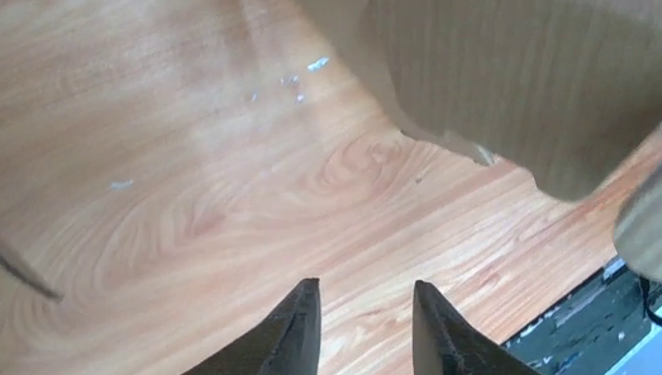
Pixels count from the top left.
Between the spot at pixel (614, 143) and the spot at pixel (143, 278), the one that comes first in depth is the spot at pixel (614, 143).
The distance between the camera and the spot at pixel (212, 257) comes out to 21 centimeters.
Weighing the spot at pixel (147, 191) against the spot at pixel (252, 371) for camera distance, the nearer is the spot at pixel (252, 371).
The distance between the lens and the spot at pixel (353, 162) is 23 centimeters.
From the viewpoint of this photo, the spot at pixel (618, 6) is 10 centimeters away.
